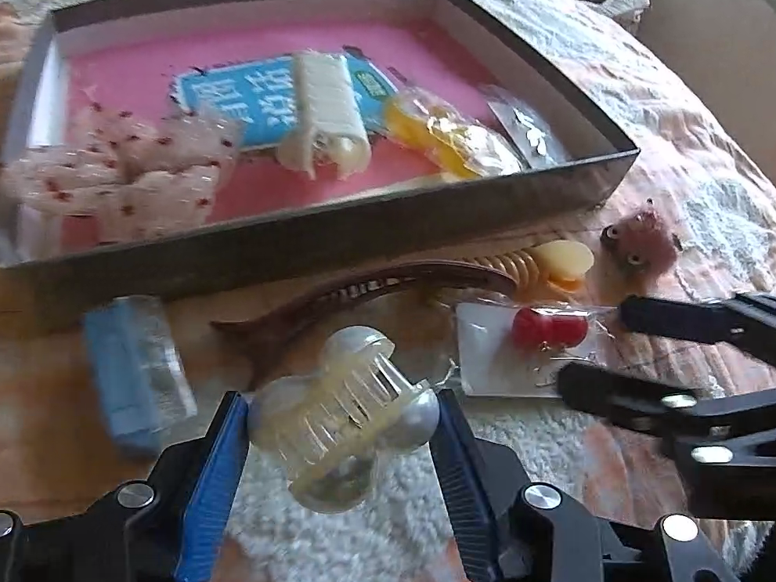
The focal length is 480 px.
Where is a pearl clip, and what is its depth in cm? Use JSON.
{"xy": [345, 417], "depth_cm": 10.2}
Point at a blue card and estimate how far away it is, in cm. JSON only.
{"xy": [251, 99], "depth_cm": 24.4}
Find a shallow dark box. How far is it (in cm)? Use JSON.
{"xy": [322, 240], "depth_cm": 17.2}
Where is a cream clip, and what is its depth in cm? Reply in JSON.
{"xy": [326, 119], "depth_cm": 18.4}
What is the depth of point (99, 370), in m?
0.12
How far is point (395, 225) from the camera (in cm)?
18.3
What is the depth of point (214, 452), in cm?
9.2
